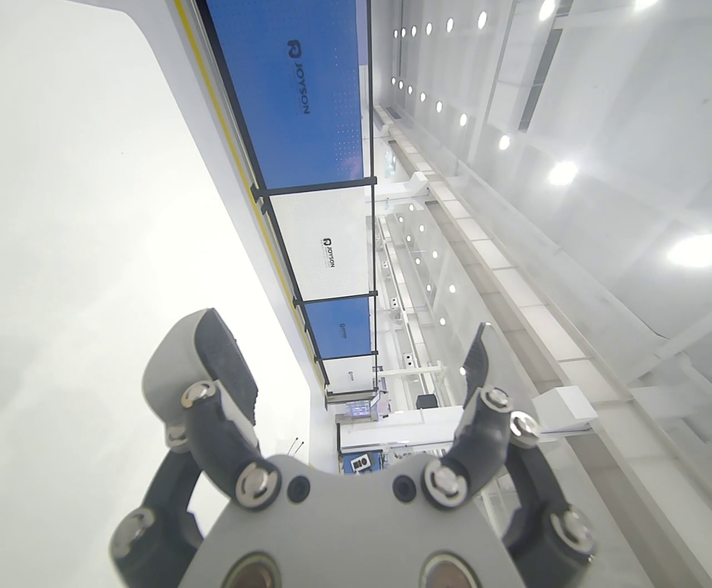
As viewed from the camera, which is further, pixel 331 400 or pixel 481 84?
pixel 481 84

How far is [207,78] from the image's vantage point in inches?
61.65

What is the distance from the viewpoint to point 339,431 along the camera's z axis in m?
4.468

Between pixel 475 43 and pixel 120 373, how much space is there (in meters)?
7.531

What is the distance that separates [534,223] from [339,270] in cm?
357.9

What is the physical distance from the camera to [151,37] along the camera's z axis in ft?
3.602

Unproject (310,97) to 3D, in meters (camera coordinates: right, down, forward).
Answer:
(-0.296, -1.544, 1.795)

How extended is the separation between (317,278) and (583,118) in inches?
159.55

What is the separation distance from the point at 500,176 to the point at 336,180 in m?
4.084

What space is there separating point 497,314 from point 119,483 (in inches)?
202.77

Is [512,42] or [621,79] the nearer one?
[621,79]

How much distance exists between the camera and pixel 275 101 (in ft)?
5.917

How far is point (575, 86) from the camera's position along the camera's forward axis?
10.416 ft

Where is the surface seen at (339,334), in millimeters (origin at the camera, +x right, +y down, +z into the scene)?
(-155, 314, 3289)

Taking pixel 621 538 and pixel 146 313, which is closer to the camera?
pixel 146 313

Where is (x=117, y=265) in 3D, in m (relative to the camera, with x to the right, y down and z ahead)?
(-0.213, -0.041, 0.224)

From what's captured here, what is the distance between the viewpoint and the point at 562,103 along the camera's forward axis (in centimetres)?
340.9

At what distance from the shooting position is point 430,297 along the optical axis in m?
6.750

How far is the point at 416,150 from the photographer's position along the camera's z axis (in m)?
7.393

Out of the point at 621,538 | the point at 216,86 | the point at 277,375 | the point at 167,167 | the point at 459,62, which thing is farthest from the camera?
the point at 459,62

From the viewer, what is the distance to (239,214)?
1844mm

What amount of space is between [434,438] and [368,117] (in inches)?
164.28

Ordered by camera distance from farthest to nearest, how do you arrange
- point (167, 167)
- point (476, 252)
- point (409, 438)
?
point (476, 252) → point (409, 438) → point (167, 167)
